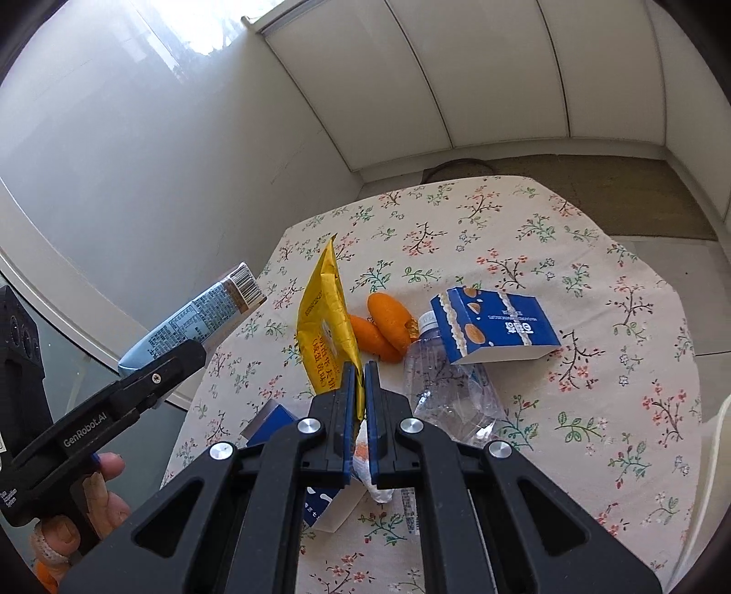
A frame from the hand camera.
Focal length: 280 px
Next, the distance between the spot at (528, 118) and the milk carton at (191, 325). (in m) 0.934
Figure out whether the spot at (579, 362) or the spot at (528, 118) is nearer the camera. spot at (579, 362)
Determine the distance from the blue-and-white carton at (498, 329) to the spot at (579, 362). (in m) 0.086
